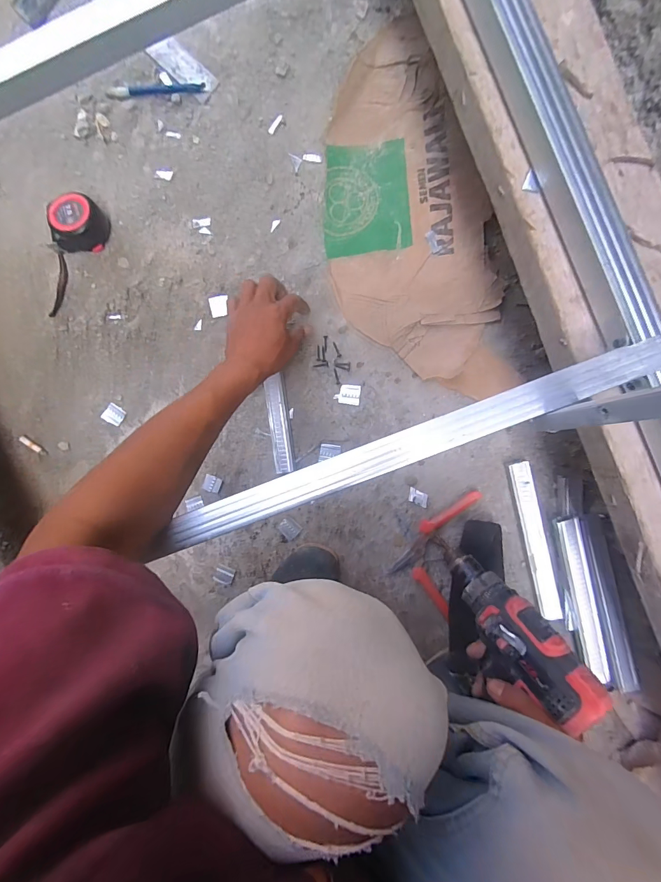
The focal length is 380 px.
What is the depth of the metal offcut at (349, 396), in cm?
54.5
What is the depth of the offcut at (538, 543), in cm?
50.9
